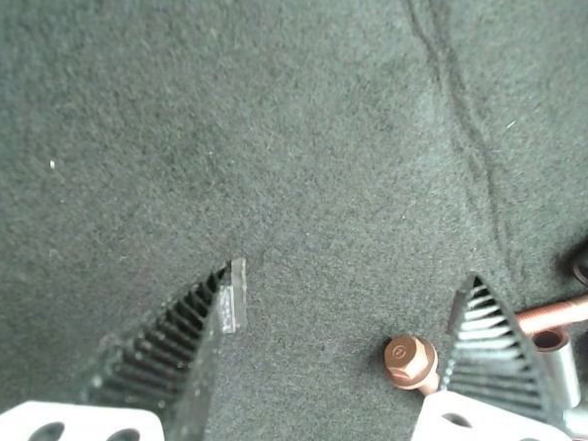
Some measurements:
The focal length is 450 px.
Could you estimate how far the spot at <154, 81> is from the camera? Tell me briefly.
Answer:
Seen from the camera, the spot at <154, 81> lies at a depth of 0.131 meters.
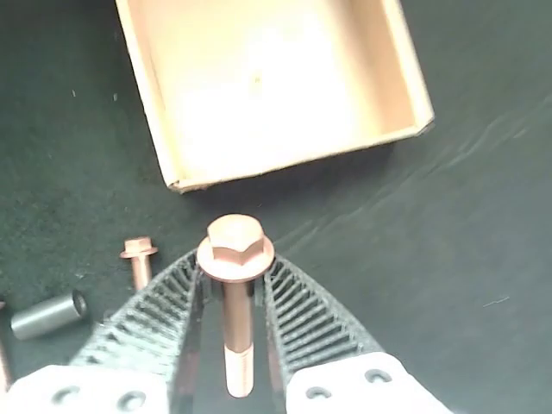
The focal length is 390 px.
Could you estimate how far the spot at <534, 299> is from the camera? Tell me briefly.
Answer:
Seen from the camera, the spot at <534, 299> lies at a depth of 0.268 meters.
